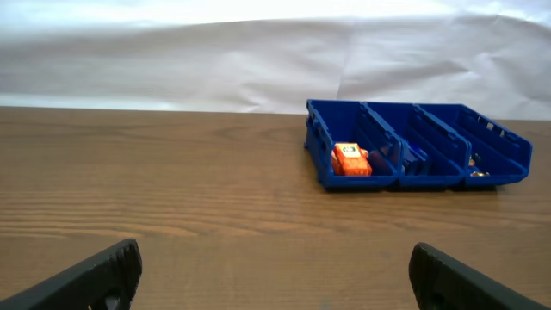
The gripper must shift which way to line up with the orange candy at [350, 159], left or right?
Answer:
Right
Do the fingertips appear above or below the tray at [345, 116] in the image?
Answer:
Below
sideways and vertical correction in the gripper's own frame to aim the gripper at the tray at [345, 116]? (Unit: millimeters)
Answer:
Right by 109mm and down by 86mm
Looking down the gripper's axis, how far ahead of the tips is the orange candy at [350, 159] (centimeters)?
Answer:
28cm
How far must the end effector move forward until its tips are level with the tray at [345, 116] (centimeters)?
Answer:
41cm
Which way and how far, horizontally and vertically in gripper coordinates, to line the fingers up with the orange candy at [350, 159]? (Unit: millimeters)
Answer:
Right by 96mm and down by 106mm
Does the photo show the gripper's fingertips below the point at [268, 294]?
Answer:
No
